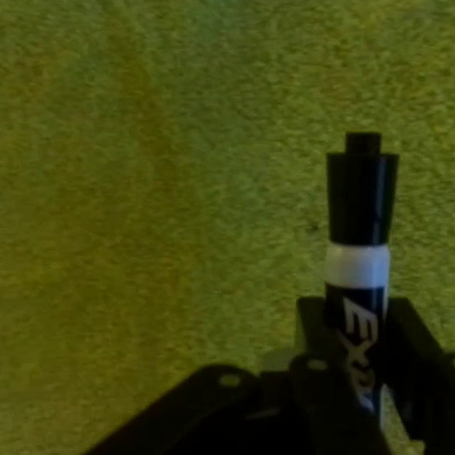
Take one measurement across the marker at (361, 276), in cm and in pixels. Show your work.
Physical span ~ 1.6 cm
Edges: (325, 275), (388, 278)
Span in the image = sqrt((388 - 325)**2 + (278 - 275)**2) = 63 px
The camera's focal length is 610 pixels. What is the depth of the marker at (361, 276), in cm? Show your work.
Depth = focal length * physical span / span in the image = 610 * 1.6 / 63 = 15.5 cm
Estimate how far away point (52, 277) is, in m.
0.229
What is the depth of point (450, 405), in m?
0.117
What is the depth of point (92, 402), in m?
0.237
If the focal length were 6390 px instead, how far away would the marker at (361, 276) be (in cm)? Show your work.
Depth = focal length * physical span / span in the image = 6390 * 1.6 / 63 = 162.3 cm
